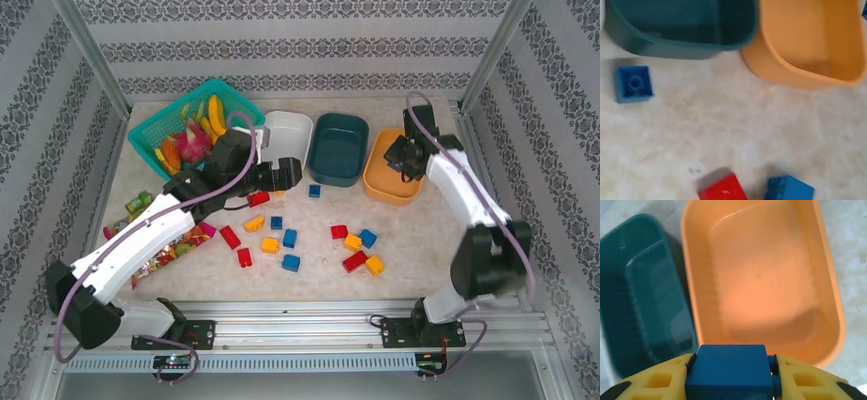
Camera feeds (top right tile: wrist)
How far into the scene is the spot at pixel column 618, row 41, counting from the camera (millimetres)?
357 mm
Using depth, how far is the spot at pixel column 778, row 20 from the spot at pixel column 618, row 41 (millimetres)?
235 mm
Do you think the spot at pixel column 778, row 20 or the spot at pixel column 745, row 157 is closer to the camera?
The spot at pixel column 745, row 157
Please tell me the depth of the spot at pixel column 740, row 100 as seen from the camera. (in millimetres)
441 mm
